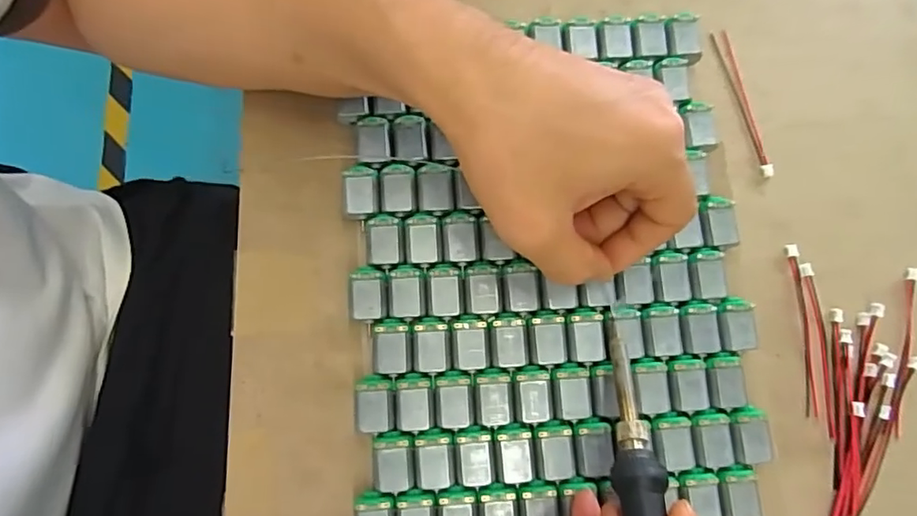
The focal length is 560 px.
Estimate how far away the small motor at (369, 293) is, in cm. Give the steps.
Opposite edges: (367, 266), (367, 321)
True size ≈ 2.9 cm
Size in the image = 321 - 266 = 55 px
Depth = focal length * true size / size in the image = 560 * 2.9 / 55 = 29.5 cm
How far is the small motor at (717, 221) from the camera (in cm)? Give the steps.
Opposite edges: (715, 195), (723, 248)
True size ≈ 2.8 cm
Size in the image = sqrt((723 - 715)^2 + (248 - 195)^2) = 54 px
Depth = focal length * true size / size in the image = 560 * 2.8 / 54 = 29.0 cm
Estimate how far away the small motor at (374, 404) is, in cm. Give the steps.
Opposite edges: (374, 374), (375, 434)
True size ≈ 3.0 cm
Size in the image = sqrt((375 - 374)^2 + (434 - 374)^2) = 60 px
Depth = focal length * true size / size in the image = 560 * 3.0 / 60 = 28.0 cm
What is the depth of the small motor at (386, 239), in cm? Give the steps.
Opposite edges: (383, 214), (383, 265)
True size ≈ 2.7 cm
Size in the image = 265 - 214 = 51 px
Depth = focal length * true size / size in the image = 560 * 2.7 / 51 = 29.6 cm
